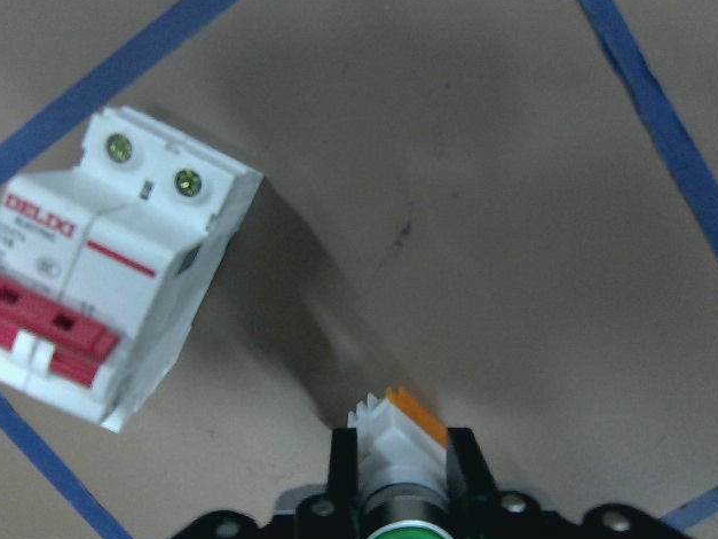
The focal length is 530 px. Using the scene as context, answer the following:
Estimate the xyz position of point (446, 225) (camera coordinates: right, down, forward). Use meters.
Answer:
(0.028, -0.014, 0.170)

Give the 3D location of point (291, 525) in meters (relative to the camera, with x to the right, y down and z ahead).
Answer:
(-0.014, 0.053, 0.110)

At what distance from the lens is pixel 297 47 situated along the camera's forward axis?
15.9 centimetres

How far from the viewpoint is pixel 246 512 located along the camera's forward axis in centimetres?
19.6

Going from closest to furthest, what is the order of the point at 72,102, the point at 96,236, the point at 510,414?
the point at 96,236 → the point at 72,102 → the point at 510,414

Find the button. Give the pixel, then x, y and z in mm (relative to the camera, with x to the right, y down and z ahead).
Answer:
[393, 445], at (10, 52, 156)

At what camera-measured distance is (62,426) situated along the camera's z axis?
0.189 m

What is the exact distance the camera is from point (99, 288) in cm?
10.7

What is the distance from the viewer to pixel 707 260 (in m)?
0.172

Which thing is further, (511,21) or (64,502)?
(64,502)

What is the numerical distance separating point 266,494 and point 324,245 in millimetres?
95

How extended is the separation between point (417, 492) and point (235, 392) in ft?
0.249

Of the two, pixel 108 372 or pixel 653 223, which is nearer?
pixel 108 372

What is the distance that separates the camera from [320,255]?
6.83 inches

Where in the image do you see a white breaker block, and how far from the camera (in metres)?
(105, 282), 0.107 metres

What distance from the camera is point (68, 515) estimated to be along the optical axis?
19.7 centimetres

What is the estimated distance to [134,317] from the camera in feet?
0.357

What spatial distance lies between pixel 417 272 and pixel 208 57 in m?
0.093

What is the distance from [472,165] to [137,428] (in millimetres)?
146
